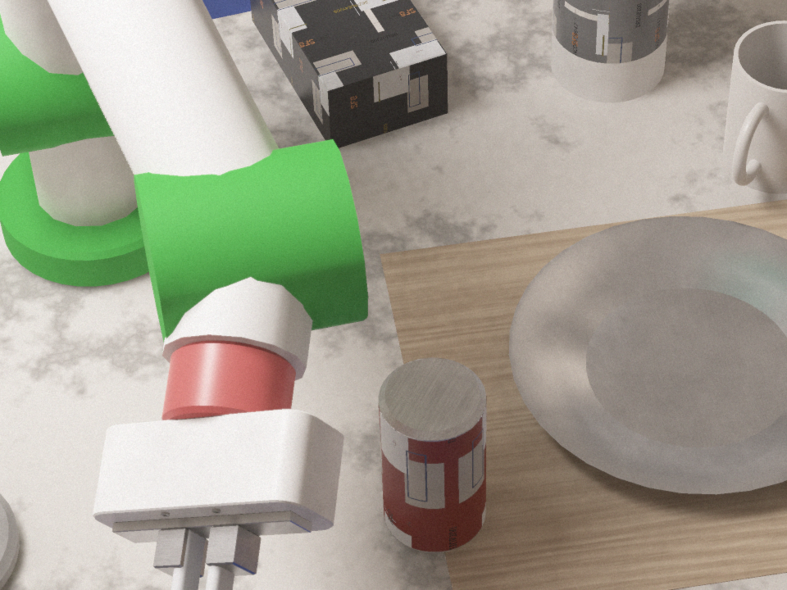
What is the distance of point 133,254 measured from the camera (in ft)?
5.241

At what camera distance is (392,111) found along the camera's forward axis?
1.700 metres

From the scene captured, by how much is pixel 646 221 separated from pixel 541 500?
0.246 metres

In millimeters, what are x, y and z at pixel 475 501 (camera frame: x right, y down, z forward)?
(51, 130, 1423)

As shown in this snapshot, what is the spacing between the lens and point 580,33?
1690 mm

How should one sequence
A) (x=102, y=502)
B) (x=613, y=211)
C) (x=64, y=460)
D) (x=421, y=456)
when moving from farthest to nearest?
1. (x=613, y=211)
2. (x=64, y=460)
3. (x=421, y=456)
4. (x=102, y=502)

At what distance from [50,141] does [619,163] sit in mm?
430

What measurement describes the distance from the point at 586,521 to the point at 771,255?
0.260m

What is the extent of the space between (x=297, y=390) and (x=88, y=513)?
168mm

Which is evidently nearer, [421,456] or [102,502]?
[102,502]

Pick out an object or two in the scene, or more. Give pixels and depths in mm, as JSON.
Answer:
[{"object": "mug", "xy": [758, 110], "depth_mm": 1593}]

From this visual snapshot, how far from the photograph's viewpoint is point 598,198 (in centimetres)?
166.1

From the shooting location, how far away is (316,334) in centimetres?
157.8

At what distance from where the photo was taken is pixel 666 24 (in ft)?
5.606

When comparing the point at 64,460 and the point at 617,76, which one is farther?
the point at 617,76

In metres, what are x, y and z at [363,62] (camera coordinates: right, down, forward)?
(-0.022, -0.172, 1.676)

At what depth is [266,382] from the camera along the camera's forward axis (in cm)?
124.8

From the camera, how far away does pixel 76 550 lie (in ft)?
4.785
